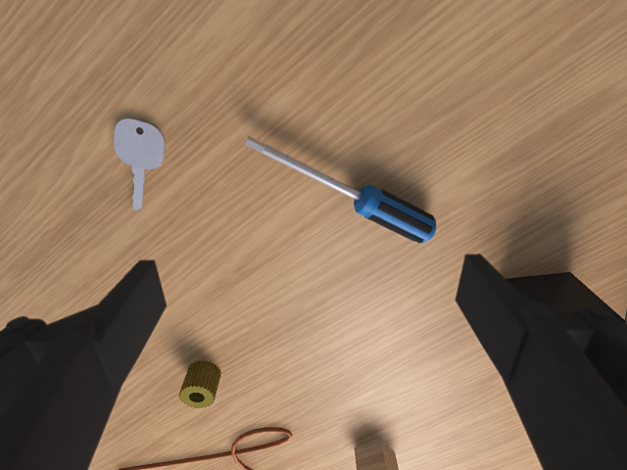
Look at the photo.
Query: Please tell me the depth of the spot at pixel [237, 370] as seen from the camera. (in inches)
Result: approximately 11.4in
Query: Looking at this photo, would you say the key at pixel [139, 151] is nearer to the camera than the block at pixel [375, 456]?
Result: yes
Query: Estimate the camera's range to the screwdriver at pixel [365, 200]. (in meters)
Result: approximately 0.198m
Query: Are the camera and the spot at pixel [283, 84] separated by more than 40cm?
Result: no
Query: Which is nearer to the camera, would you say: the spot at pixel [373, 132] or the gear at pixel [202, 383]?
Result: the spot at pixel [373, 132]
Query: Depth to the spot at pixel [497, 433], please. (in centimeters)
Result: approximately 33.5cm
